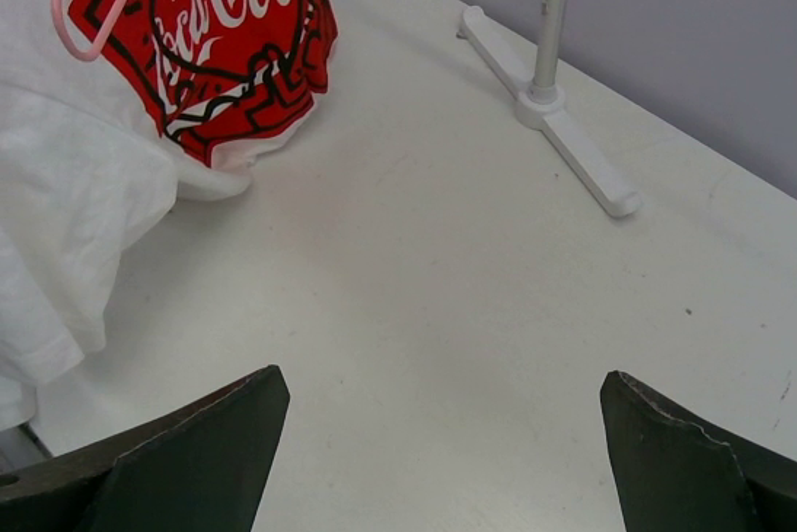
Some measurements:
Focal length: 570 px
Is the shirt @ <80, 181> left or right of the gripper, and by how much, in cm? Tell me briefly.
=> Something like 23.1 centimeters to the left.
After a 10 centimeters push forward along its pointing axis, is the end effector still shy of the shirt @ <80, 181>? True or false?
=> true
